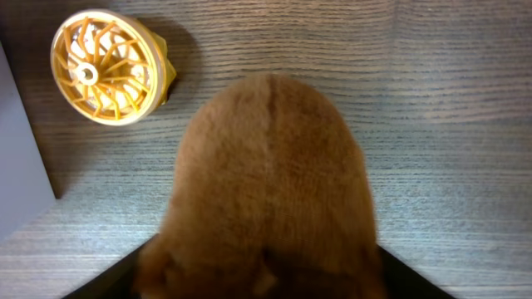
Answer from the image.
Q1. If a sonar at the camera pinged, whose echo would come back last, the yellow wheel located at (109, 67) or the brown plush located at (270, 183)?
A1. the yellow wheel

Q2. Cropping steadily from the left border, which object starts losing pixels first: the yellow wheel located at (109, 67) or the brown plush located at (270, 183)?
A2. the yellow wheel

Q3. In normalised coordinates running from -1 at the right edge to +1 at the left edge, is the yellow wheel located at (109, 67)'s horizontal coordinate positive or negative?
A3. positive

Q4. Suppose someone stood far beyond both objects, looking straight back toward the camera. Which would be nearer to them, the brown plush located at (270, 183) or the yellow wheel located at (109, 67)?
A4. the yellow wheel

Q5. If a scanner read this picture from top to bottom, which of the yellow wheel located at (109, 67) or the brown plush located at (270, 183) would get scanned last?
A5. the brown plush

